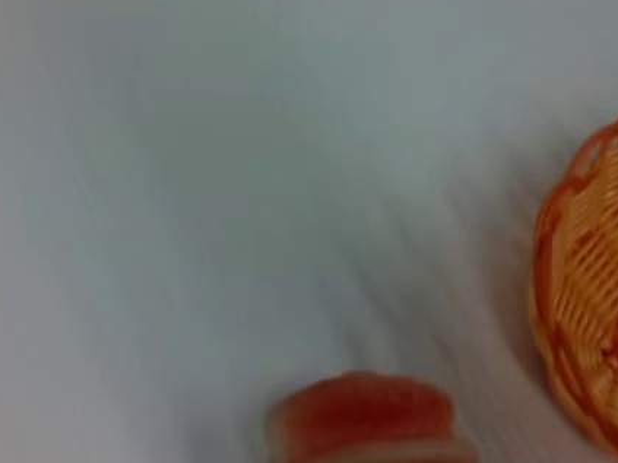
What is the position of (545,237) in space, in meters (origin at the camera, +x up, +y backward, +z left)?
(-0.002, -0.284, -0.073)

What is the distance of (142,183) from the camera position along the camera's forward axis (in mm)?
278

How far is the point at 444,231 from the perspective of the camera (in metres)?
0.319

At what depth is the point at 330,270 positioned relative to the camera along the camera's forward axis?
292mm

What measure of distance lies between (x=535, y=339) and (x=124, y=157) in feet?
0.497

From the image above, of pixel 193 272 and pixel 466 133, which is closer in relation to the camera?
pixel 193 272

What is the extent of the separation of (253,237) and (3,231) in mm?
78

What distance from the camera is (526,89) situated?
0.368 meters

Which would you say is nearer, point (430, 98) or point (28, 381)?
point (28, 381)

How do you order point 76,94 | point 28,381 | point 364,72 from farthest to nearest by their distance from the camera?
point 364,72, point 76,94, point 28,381

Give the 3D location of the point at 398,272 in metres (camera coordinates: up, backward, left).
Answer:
(-0.014, -0.303, -0.030)

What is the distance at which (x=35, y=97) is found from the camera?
0.904 feet

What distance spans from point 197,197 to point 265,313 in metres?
0.043

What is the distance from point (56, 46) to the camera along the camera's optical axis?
0.942 feet

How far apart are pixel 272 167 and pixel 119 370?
0.296 feet

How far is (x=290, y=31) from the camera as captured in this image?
332mm

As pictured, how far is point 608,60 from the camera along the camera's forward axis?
0.396 metres

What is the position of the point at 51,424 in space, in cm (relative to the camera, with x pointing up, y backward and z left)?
(-5.1, -23.5, 6.8)

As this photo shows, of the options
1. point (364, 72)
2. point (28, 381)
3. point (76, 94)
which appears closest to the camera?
point (28, 381)

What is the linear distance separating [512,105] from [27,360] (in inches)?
8.48

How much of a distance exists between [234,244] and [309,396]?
0.204 ft

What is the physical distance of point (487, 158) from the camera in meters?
0.342

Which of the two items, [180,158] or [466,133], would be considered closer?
[180,158]
